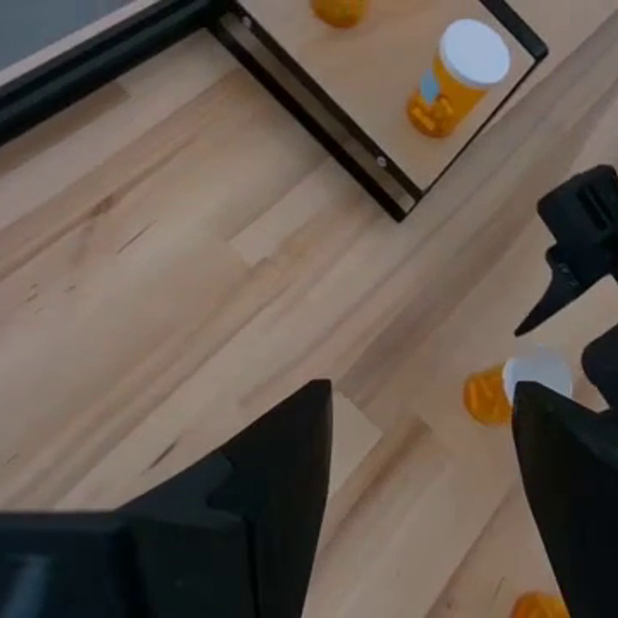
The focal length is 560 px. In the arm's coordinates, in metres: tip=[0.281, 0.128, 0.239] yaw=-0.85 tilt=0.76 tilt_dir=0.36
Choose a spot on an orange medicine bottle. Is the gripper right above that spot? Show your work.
Orange medicine bottle: pixel (471, 62)
Where the gripper would land: (268, 484)
Gap right in the image ≈ 0.085 m
Gap up in the image ≈ 0.232 m
Image right, in the arm's axes = (cos(yaw), sin(yaw)) = (cos(-0.85), sin(-0.85)) = (0.660, -0.751)
Image up, in the arm's axes = (-sin(yaw), cos(yaw)) = (0.751, 0.660)
Move = gap right × image right + gap up × image up = 0.085 × (0.660, -0.751) + 0.232 × (0.751, 0.660) = (0.230, 0.089) m
Target = tip + move = (0.281, 0.128) + (0.230, 0.089) = (0.511, 0.217) m
Length of the move = √(0.230² + 0.089²) = 0.247 m
Lined up (within 0.02 m)? 0.247 ≥ 0.02, so no
